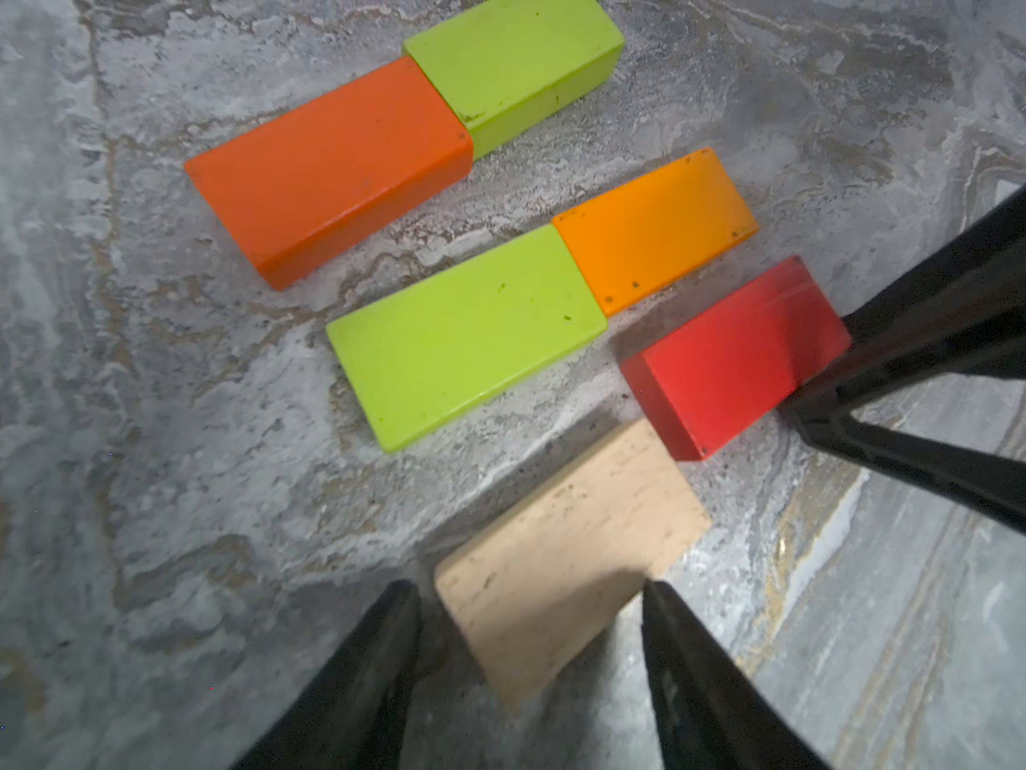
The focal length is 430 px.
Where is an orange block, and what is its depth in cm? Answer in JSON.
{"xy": [656, 229], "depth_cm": 11.2}
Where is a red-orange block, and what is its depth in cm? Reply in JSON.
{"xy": [324, 173], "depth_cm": 9.6}
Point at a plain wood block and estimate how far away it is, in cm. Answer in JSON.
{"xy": [565, 553], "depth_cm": 9.0}
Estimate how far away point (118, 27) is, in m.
0.105
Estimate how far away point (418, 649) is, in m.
0.092
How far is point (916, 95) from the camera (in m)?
0.160
